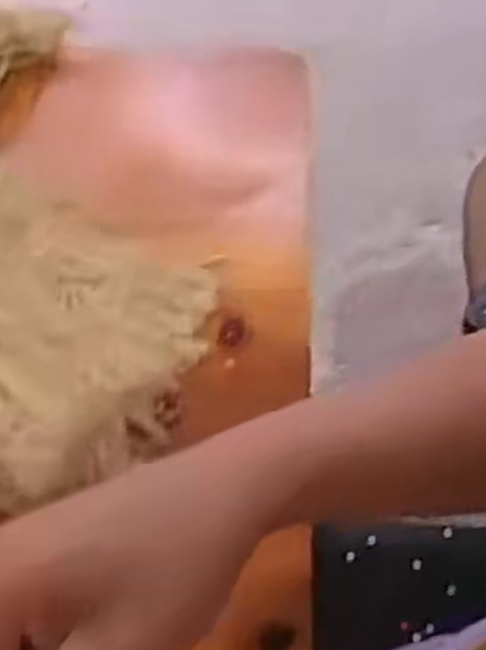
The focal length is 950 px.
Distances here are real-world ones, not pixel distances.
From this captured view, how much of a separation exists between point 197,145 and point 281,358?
0.884 m

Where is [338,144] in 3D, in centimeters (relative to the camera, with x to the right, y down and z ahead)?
(13.0, -23.9, 131.4)

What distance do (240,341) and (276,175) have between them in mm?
886

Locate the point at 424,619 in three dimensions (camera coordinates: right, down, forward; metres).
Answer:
(0.125, 0.202, 0.627)

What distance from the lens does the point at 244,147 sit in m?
1.305

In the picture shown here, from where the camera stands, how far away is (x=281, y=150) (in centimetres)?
130.7

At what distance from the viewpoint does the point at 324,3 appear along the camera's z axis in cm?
156.5

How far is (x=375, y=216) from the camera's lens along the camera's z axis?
4.260 ft

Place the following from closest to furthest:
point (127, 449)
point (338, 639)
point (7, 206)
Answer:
point (127, 449)
point (7, 206)
point (338, 639)

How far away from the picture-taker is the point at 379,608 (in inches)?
24.81

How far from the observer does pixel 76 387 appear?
0.415 metres

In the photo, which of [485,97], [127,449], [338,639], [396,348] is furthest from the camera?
[485,97]

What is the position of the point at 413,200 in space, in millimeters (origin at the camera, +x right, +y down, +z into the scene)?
(232, -166, 1307)

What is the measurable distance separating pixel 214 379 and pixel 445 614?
0.302 meters

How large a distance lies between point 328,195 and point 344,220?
3.9 centimetres

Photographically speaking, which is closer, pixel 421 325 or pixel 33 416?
pixel 33 416

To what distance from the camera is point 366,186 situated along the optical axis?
1.294 m

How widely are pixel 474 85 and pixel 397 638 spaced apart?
94.7cm

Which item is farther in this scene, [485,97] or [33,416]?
[485,97]

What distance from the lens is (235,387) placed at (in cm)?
43.1

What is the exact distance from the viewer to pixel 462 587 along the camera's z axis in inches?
24.86

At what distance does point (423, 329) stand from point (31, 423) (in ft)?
2.893
